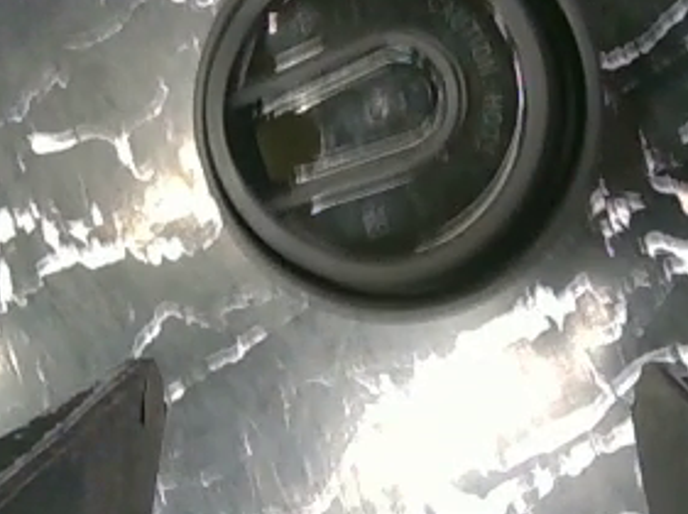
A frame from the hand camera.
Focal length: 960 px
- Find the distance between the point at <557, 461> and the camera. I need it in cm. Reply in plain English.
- Seen from the camera, the point at <557, 461> lies at a depth of 29.2 centimeters.
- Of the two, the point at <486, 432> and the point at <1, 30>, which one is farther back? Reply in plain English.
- Of the point at <486, 432> and the point at <1, 30>, the camera is farther from the point at <1, 30>.
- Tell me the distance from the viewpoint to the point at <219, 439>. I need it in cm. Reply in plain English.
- Judging by eye, the point at <219, 439> is 33.5 centimeters from the camera.
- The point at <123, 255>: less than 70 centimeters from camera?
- yes
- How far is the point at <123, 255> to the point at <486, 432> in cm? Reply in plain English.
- Measured point to point, the point at <123, 255> and the point at <486, 432> are 14.1 centimeters apart.
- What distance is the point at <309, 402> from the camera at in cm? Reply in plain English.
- The depth of the point at <309, 402> is 32.1 centimeters.
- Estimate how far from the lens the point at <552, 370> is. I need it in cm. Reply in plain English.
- The camera sees the point at <552, 370> at a depth of 29.1 centimeters.
